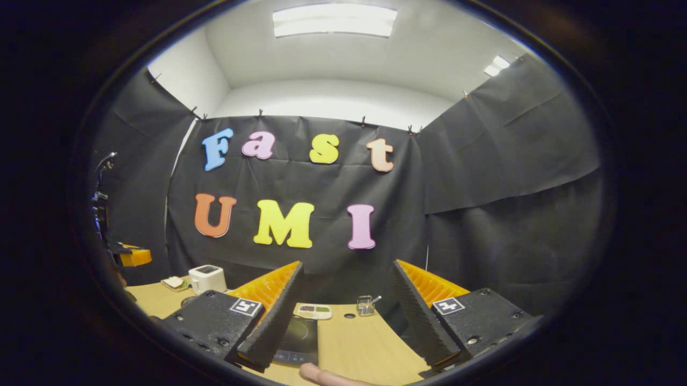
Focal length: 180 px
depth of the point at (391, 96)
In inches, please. I'd estimate 96 inches.
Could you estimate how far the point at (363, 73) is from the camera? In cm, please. Somewhere near 238 centimetres.
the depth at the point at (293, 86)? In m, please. 2.41 metres.
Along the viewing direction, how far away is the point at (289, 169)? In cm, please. Estimated at 115 centimetres.
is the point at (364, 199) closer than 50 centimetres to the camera no
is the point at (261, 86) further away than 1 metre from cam yes
